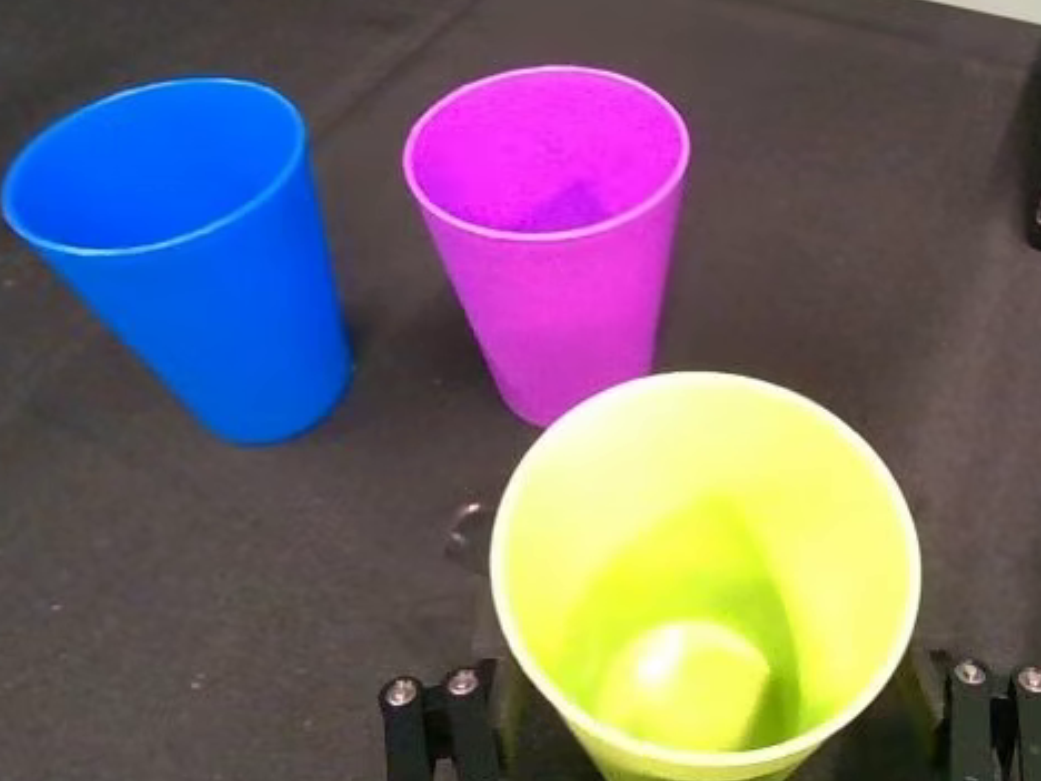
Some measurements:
Tell me the width of the blue cup at 165,199 in the real world.
roughly 5.9 cm

how far apart the yellow-green cup at 704,548 and the blue cup at 165,199
Just about 16.5 cm.

At what distance from the camera does the blue cup at 165,199 appear?
Roughly 22.7 cm.

